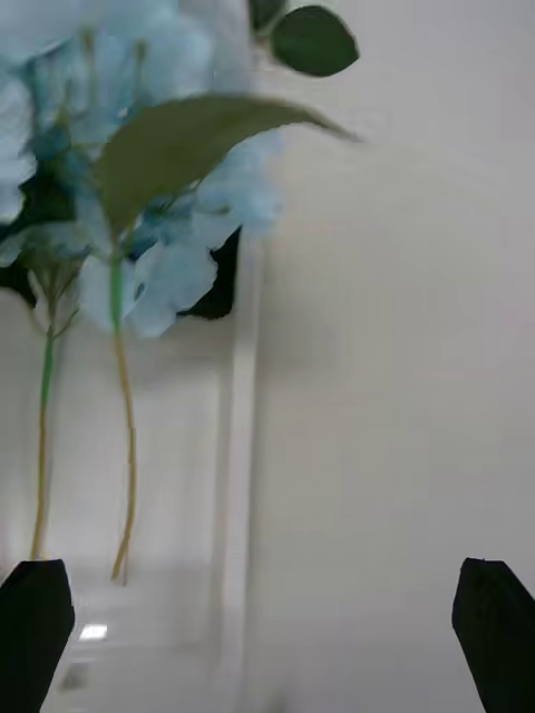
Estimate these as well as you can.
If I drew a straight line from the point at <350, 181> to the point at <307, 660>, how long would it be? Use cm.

34cm

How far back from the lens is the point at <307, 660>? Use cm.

28cm

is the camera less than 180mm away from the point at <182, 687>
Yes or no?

no

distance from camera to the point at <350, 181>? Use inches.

13in

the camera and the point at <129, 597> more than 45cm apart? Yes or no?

no

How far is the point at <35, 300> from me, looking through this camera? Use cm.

27cm

